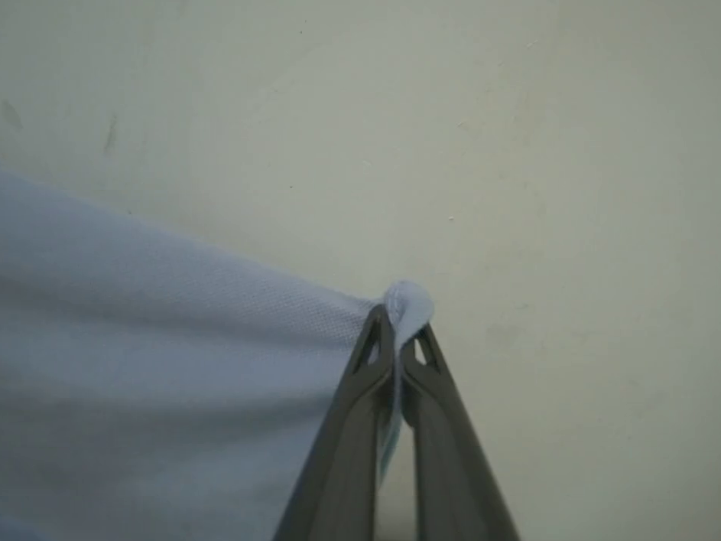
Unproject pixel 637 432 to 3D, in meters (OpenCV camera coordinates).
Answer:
(0.261, 0.154, 0.329)

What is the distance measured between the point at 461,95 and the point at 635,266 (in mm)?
177

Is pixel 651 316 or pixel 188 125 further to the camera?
pixel 651 316

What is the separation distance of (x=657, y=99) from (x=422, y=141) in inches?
5.61

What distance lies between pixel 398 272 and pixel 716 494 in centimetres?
45.3

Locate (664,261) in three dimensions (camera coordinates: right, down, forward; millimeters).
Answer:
(219, -7, 250)

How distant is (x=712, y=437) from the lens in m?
0.328

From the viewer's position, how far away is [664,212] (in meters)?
0.234

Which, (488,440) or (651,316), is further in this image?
(488,440)

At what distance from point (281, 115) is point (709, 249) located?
1.003ft

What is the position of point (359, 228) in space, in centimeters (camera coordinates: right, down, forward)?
(0.0, -2.8, 25.5)

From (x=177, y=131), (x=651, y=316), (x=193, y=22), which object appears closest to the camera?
(x=193, y=22)

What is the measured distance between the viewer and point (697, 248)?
0.243m

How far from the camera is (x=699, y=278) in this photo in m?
0.254

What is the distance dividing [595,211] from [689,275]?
9.7cm

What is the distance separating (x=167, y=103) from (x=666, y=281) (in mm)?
357

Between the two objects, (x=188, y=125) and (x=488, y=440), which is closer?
(x=188, y=125)

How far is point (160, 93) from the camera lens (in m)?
0.226

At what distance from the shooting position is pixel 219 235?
0.264 m

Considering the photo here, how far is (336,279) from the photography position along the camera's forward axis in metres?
0.275

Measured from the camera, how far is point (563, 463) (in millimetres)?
353

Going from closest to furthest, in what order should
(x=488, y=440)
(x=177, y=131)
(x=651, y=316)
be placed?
(x=177, y=131), (x=651, y=316), (x=488, y=440)

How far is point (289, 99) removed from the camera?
22.2 cm
